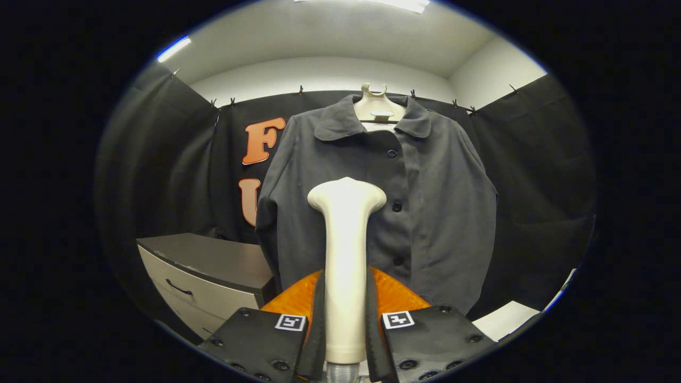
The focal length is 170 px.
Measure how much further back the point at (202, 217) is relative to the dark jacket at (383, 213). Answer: 56.8 cm behind.
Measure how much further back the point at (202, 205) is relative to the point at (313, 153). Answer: 54.3 cm behind.
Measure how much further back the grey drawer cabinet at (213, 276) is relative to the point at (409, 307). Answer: 15.9 cm behind.
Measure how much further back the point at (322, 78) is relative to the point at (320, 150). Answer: 82.8 cm behind.
